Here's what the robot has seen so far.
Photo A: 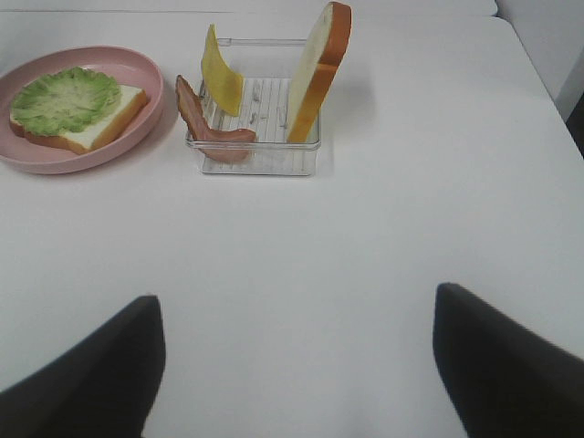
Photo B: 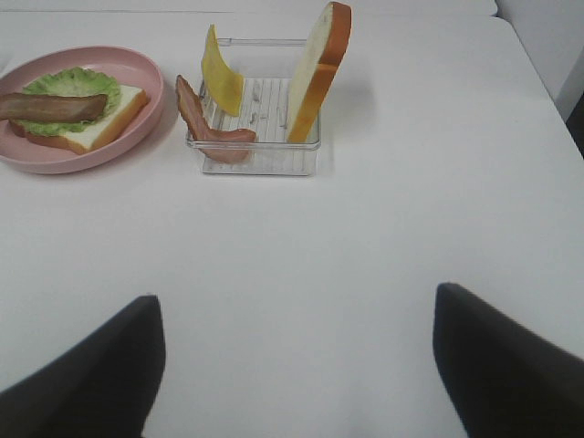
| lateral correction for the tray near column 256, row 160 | left |
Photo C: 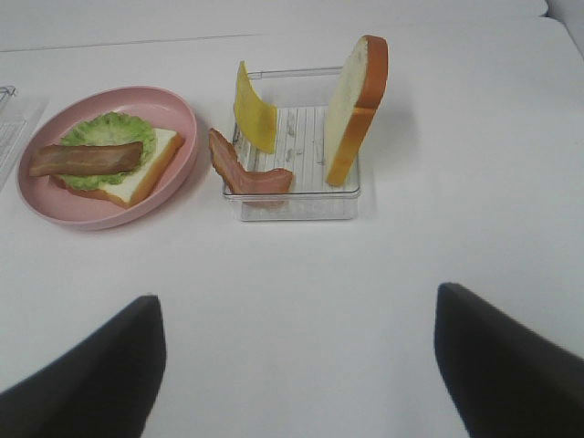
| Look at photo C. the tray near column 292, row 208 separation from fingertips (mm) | 327 |
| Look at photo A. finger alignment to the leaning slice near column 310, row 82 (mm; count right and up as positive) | +25, +23 |
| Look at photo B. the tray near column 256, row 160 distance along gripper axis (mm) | 348 |
